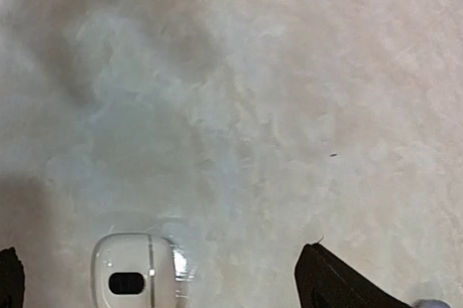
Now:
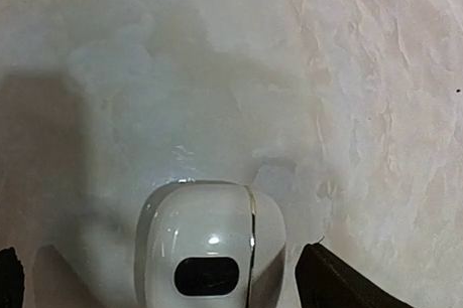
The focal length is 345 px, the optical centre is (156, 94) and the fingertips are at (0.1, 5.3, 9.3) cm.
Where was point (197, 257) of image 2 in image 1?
[120, 272]
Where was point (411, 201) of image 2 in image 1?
[287, 239]
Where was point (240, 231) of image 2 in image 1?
[144, 257]
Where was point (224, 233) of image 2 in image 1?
[134, 259]
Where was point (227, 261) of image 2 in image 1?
[137, 274]
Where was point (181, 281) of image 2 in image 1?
[112, 286]
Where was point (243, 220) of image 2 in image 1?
[145, 252]
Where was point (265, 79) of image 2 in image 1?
[166, 170]
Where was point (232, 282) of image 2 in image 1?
[141, 286]
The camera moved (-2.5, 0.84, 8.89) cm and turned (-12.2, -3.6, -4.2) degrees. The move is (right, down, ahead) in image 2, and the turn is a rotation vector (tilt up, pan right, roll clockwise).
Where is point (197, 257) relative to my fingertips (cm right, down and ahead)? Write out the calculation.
Match in image 1: (120, 272)
Lens distortion: too large to triangulate
Depth by eye ≈ 9.0 cm
Right of the camera ≈ 1.2 cm
Down from the camera ≈ 4.6 cm
From the fingertips = (right, down, depth) - fingertips = (1.2, 4.6, 9.0) - (0.1, 5.3, 9.3) = (1.1, -0.7, -0.3) cm
Would closing now pinch that exact spot? yes
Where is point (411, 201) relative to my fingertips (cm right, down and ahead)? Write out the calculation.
Match in image 1: (287, 239)
Lens distortion: too large to triangulate
Depth by eye ≈ 12.7 cm
Right of the camera ≈ 12.1 cm
Down from the camera ≈ 5.1 cm
From the fingertips = (right, down, depth) - fingertips = (12.1, 5.1, 12.7) - (0.1, 5.3, 9.3) = (12.0, -0.2, 3.4) cm
Would closing now pinch that exact spot? no
